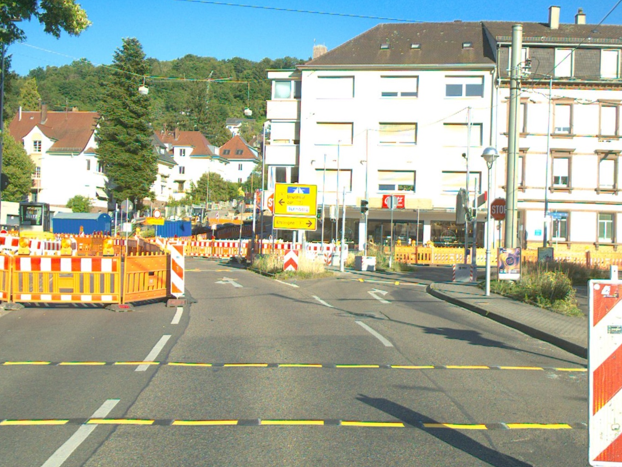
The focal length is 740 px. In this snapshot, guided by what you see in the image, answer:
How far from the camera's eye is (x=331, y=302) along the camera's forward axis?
17.6m

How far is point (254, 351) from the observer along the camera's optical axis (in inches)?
389

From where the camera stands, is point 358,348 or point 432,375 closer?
point 432,375

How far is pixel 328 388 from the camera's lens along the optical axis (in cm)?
766

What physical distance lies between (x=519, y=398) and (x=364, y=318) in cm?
721

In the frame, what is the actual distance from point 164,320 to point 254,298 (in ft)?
17.4

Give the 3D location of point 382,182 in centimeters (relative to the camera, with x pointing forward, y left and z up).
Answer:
(4902, -475, 323)

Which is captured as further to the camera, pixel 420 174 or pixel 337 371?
pixel 420 174

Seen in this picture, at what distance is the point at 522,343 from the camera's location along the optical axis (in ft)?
36.5

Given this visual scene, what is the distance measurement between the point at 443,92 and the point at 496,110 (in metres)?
3.59

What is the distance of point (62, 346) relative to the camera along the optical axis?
1011cm

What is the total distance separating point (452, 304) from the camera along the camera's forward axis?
18.0 meters

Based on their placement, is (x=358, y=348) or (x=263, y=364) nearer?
(x=263, y=364)

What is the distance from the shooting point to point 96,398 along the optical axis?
6.89m

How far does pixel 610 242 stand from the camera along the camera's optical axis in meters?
47.1

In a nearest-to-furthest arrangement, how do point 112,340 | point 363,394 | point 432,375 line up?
point 363,394
point 432,375
point 112,340

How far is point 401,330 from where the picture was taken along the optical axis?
12.2 meters

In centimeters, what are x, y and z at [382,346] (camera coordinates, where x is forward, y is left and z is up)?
(1060, -102, -153)

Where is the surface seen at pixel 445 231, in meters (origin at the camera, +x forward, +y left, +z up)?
(50.03, -9.12, 0.13)

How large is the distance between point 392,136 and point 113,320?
124 feet

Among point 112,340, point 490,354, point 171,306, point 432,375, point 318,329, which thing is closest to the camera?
point 432,375

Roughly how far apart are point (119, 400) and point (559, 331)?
751 centimetres

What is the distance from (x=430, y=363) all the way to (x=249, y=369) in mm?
2258
